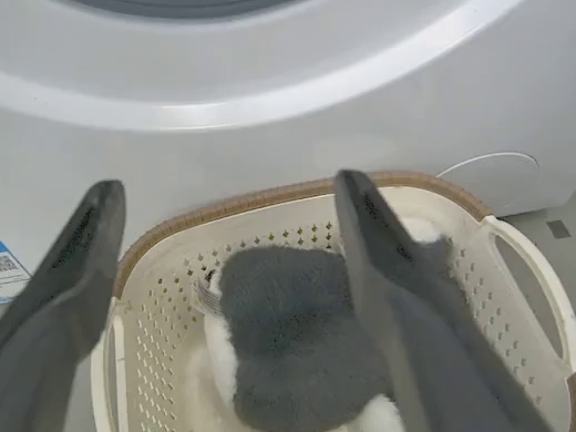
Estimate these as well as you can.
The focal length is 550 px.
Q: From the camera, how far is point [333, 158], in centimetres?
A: 43.0 cm
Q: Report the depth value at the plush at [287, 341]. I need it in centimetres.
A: 40.4 cm
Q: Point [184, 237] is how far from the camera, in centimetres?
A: 44.0 cm
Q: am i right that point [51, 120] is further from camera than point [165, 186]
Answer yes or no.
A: No
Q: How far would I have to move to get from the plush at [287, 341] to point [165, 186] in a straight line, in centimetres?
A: 14.8 cm
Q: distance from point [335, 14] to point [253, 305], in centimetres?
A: 21.7 cm
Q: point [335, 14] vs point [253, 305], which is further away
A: Point [253, 305]
